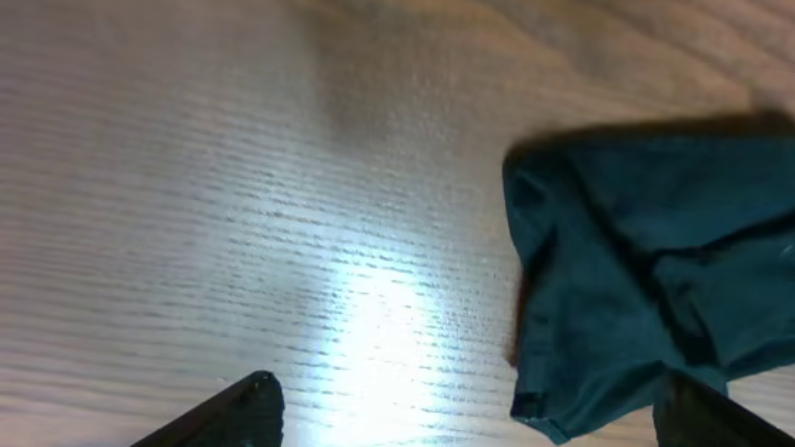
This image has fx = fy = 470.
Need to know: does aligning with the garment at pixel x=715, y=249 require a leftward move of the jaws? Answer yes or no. no
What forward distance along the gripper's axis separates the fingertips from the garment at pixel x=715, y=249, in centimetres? That'd be 10.6 centimetres.
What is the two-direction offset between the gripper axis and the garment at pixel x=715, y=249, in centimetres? It's 11.2 centimetres to the right and 2.4 centimetres down in the gripper's frame.
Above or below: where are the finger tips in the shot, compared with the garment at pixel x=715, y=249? The finger tips appear below the garment at pixel x=715, y=249 in the shot.
